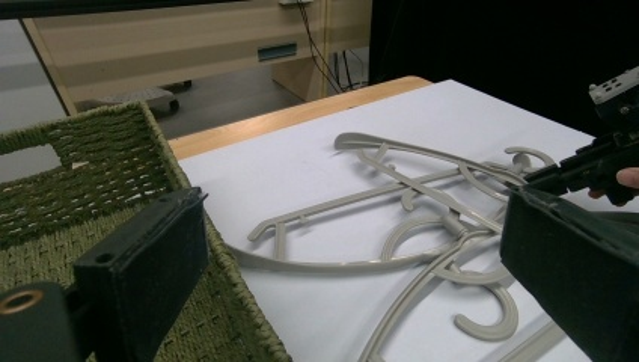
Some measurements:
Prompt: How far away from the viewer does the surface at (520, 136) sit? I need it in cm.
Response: 52.7 cm.

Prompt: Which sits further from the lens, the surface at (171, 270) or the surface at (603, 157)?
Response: The surface at (603, 157).

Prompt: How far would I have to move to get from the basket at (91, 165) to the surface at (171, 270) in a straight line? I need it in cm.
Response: 32.2 cm.

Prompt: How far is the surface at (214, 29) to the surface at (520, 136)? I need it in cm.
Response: 126.2 cm.

